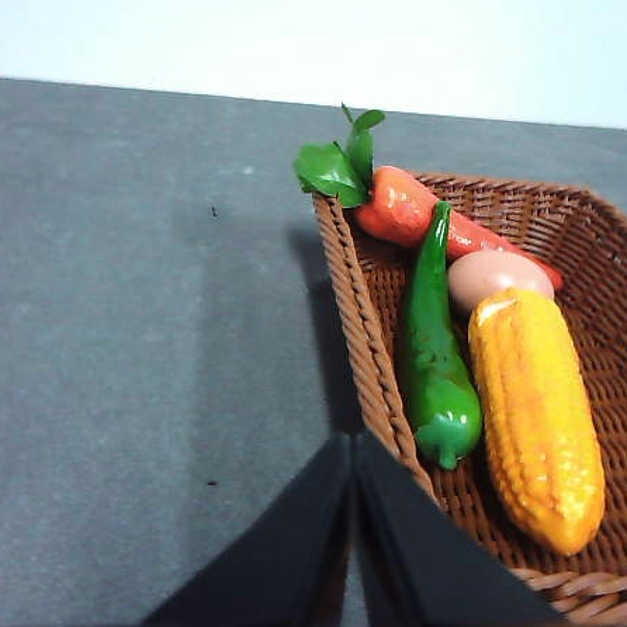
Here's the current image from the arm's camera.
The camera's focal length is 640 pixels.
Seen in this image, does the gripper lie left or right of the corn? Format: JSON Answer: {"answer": "left"}
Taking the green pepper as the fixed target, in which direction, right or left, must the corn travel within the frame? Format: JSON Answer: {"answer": "left"}
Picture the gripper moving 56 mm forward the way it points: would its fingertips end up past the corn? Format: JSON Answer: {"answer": false}
